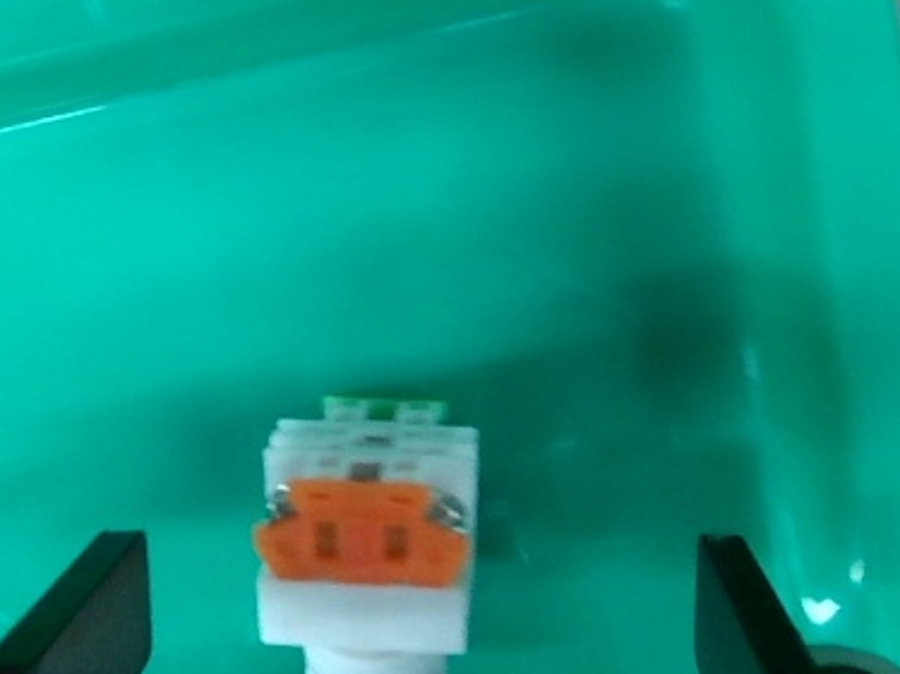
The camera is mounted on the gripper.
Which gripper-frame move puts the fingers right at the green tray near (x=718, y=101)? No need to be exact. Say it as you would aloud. right: five centimetres, then up: eight centimetres, then back: zero centimetres
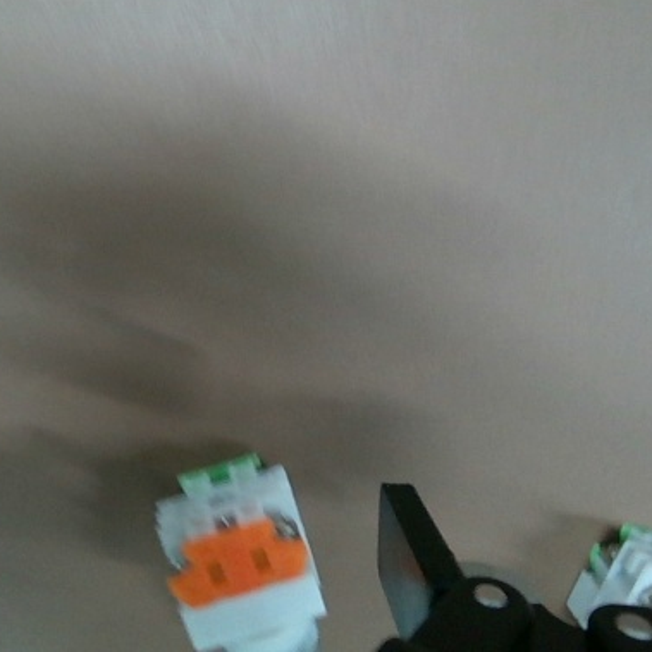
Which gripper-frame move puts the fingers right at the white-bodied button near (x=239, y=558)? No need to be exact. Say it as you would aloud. right: one centimetre, then down: two centimetres, then forward: one centimetre
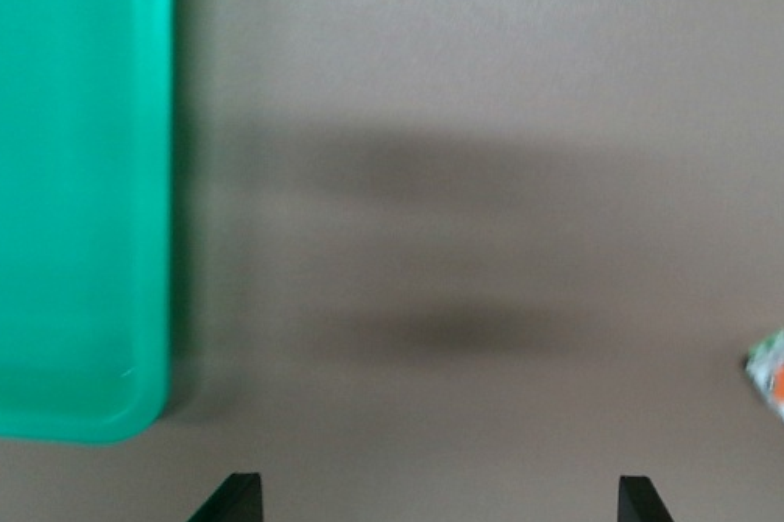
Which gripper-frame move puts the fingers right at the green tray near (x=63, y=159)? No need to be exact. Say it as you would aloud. left: nineteen centimetres, then up: ten centimetres, then forward: thirteen centimetres
